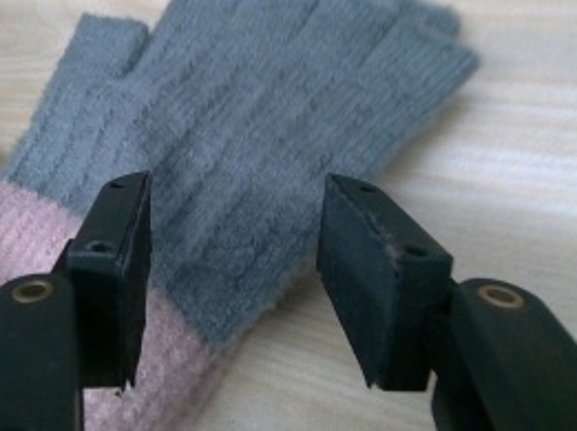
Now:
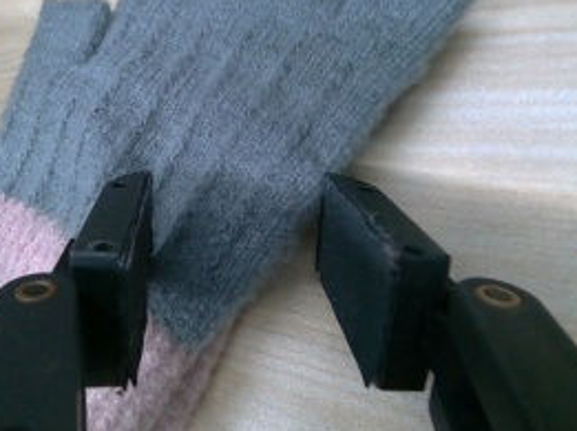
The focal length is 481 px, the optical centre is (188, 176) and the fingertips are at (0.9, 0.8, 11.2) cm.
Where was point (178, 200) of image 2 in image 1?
[205, 214]
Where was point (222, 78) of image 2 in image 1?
[254, 109]
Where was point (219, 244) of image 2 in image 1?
[244, 256]
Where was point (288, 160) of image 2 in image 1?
[309, 184]
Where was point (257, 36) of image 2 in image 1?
[288, 76]
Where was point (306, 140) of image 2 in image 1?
[326, 168]
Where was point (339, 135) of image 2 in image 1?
[357, 166]
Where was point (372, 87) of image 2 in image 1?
[388, 129]
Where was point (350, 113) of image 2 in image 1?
[368, 149]
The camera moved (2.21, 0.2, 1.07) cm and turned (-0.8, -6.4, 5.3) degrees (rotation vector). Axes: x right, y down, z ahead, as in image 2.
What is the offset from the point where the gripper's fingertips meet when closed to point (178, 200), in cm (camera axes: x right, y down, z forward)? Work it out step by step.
In image 1: (205, 214)
Lens distortion: small
Corrected for the turn = (205, 214) rotated by (0.8, 6.4, -5.3) degrees = (262, 203)
Shift in x = 262 − 178 = 84 px
Pixels from centre = 262 − 188 = 74 px
Depth = (focal length × move right − pixels from centre × move ahead) ÷ shift = (481 × 2.21 − 74 × 1.07) ÷ 84 = (1063.01 − 79.18) ÷ 84 = 983.83 ÷ 84 = 11.7 cm
Right of the camera = (x − centre x) × depth ÷ focal length = (178 − 188) × 11.7 ÷ 481 = -0.2 cm
Down from the camera = (y − centre y) × depth ÷ focal length = (200 − 176) × 11.7 ÷ 481 = 0.6 cm
From the fingertips = (right, down, depth) − fingertips = (-0.2, 0.6, 11.7) − (0.9, 0.8, 11.2) = (-1.1, -0.2, 0.5) cm
Between the fingers? maybe
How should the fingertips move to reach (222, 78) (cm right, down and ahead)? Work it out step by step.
In image 1: (254, 109)
Lens distortion: small
Corrected for the turn = (254, 109) rotated by (0.8, 6.4, -5.3) degrees = (303, 92)
Shift in x = 303 − 222 = 81 px
Pixels from centre = 303 − 188 = 115 px
Depth = (focal length × move right − pixels from centre × move ahead) ÷ shift = (481 × 2.21 − 115 × 1.07) ÷ 81 = (1063.01 − 123.05) ÷ 81 = 939.96 ÷ 81 = 11.6 cm
Right of the camera = (x − centre x) × depth ÷ focal length = (222 − 188) × 11.6 ÷ 481 = 0.8 cm
Down from the camera = (y − centre y) × depth ÷ focal length = (78 − 176) × 11.6 ÷ 481 = -2.4 cm
From the fingertips = (right, down, depth) − fingertips = (0.8, -2.4, 11.6) − (0.9, 0.8, 11.2) = (-0.1, -3.2, 0.4) cm
Between the fingers? no
